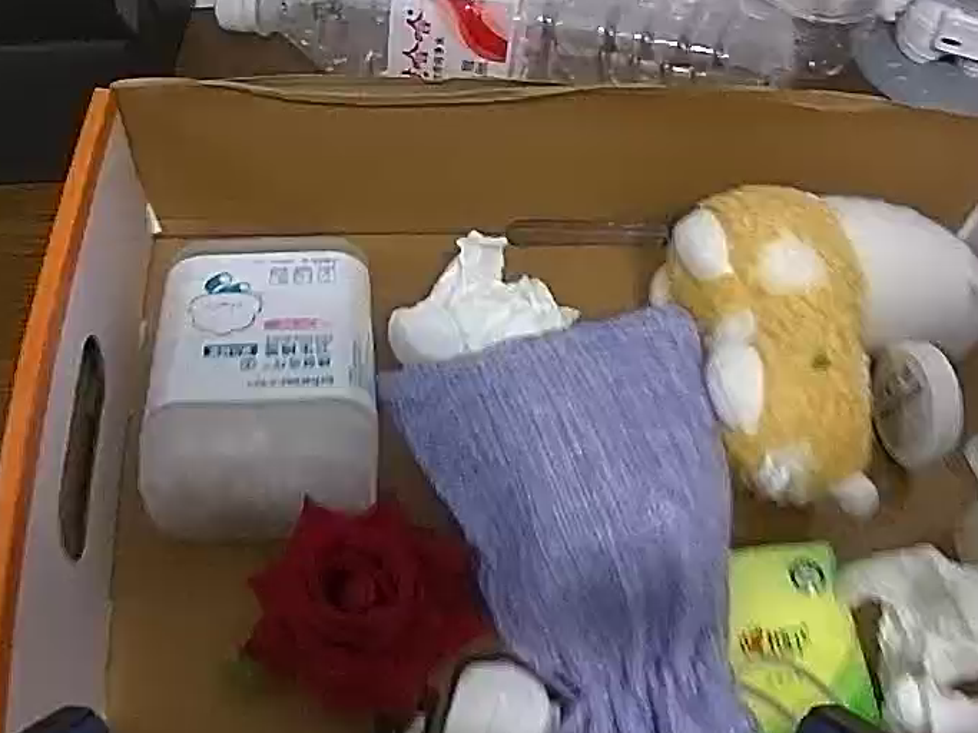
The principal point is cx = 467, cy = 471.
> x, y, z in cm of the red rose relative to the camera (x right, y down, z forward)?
(-2.2, 3.8, 26.8)
